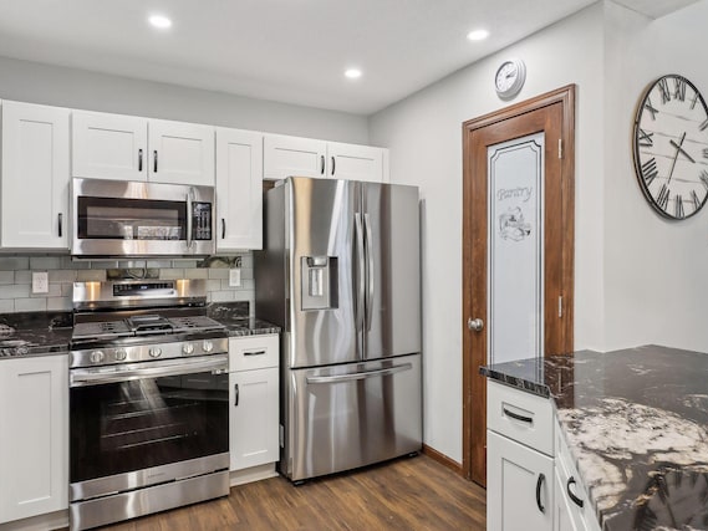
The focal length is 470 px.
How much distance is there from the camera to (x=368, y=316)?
3.12 metres

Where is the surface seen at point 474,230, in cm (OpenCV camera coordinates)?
(75, -22, 294)

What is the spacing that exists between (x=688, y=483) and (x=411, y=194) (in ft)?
8.42

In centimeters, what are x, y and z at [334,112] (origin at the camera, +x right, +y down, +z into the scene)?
(-17, -127, 390)

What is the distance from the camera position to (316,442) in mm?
2960

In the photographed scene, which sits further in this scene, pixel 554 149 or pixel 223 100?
pixel 223 100

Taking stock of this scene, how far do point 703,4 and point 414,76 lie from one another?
160 centimetres

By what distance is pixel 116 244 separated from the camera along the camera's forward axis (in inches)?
106

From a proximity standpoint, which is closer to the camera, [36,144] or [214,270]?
[36,144]

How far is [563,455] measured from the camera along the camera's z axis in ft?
4.62

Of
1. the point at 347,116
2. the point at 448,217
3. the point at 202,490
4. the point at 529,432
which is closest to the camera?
the point at 529,432

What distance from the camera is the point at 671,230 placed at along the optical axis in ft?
8.08

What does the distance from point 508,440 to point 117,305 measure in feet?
8.07

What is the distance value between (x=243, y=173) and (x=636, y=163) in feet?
7.41

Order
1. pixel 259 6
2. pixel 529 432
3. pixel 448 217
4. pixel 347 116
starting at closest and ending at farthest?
1. pixel 529 432
2. pixel 259 6
3. pixel 448 217
4. pixel 347 116

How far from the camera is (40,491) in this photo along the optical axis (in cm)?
234

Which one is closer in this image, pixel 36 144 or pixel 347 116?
pixel 36 144

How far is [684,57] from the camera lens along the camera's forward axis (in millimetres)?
2512

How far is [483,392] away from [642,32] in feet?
6.88

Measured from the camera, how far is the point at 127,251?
2.73 metres

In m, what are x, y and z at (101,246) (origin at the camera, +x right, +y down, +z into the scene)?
(-1.44, -0.11, 2.66)

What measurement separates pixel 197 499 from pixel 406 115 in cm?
293

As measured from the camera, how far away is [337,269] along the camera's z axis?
3024 millimetres
